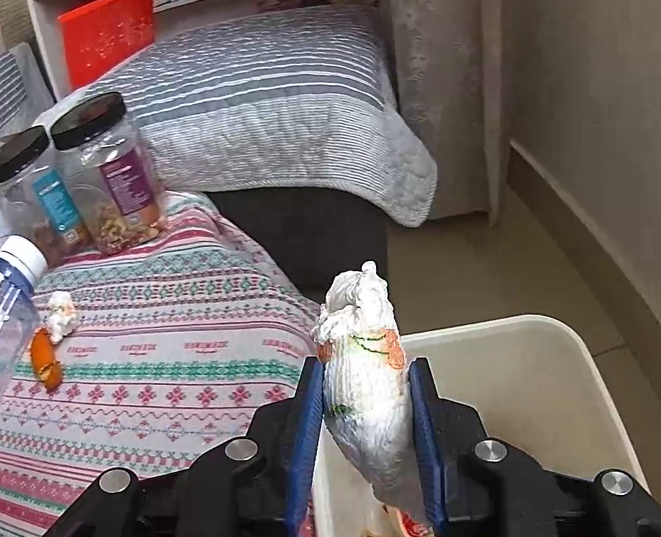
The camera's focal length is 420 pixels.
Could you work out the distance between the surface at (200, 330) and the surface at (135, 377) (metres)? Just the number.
0.074
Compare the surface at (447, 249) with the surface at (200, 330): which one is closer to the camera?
surface at (200, 330)
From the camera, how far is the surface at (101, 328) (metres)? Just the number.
0.378
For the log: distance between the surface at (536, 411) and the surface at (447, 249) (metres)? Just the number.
0.447
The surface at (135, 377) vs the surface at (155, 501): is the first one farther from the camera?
yes
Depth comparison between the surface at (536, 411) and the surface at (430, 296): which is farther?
surface at (430, 296)
